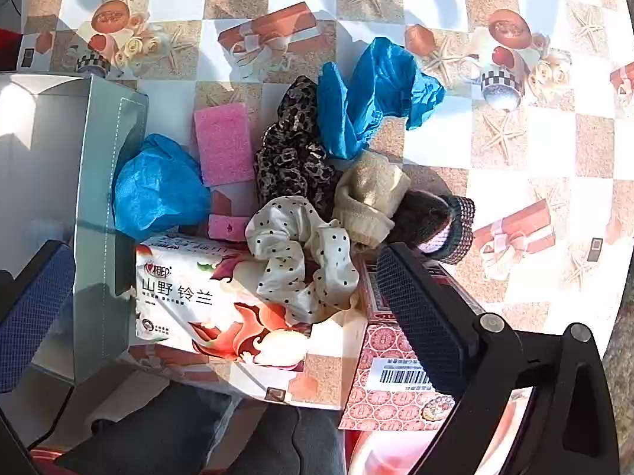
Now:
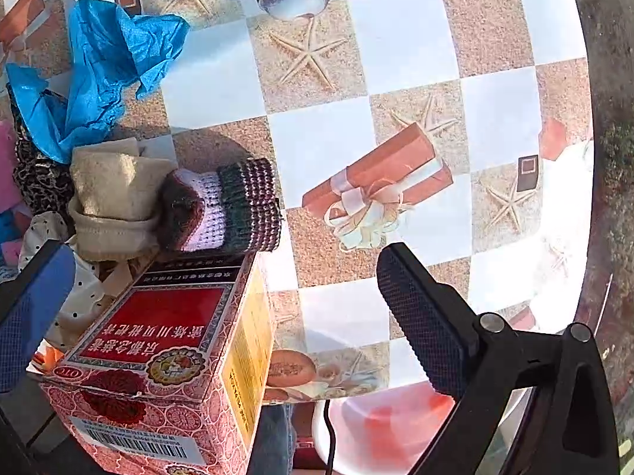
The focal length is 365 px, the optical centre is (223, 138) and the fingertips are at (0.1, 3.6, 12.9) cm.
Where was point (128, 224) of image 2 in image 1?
[386, 219]
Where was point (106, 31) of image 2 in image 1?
[395, 72]
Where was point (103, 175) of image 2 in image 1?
[384, 177]
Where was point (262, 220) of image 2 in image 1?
[465, 238]
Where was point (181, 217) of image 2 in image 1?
[436, 221]
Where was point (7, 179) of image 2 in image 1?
[239, 157]
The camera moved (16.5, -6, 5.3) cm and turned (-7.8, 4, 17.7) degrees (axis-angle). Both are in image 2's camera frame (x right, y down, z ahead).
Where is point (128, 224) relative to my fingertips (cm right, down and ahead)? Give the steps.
Match in image 1: (386, 219)
Lens distortion: too large to triangulate
Depth: about 20.1 cm
Right of the camera: about -5.5 cm
Down from the camera: about 5.0 cm
Offset = (right, down, depth) - fingertips = (-5.5, 5.0, 20.1) - (0.1, 3.6, 12.9) = (-5.6, 1.4, 7.2) cm
Between the fingers? no
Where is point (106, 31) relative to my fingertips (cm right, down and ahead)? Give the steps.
Match in image 1: (395, 72)
Lens distortion: too large to triangulate
Depth: about 21.3 cm
Right of the camera: about -7.3 cm
Down from the camera: about -6.7 cm
Offset = (right, down, depth) - fingertips = (-7.3, -6.7, 21.3) - (0.1, 3.6, 12.9) = (-7.4, -10.3, 8.4) cm
Between the fingers? no
